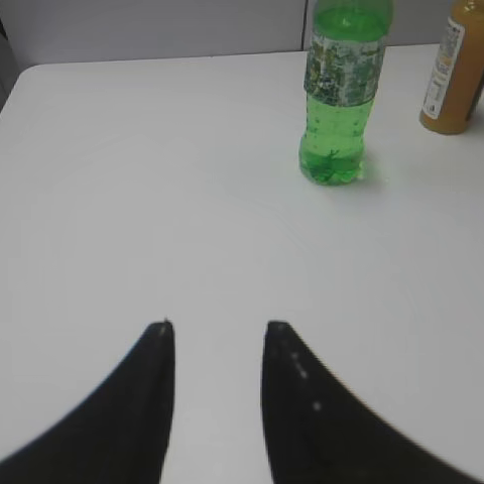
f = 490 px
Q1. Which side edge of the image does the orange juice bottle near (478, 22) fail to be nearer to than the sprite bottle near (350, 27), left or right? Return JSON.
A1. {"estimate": "left"}

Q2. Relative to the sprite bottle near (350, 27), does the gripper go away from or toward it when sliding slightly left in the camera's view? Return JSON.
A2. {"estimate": "away from"}

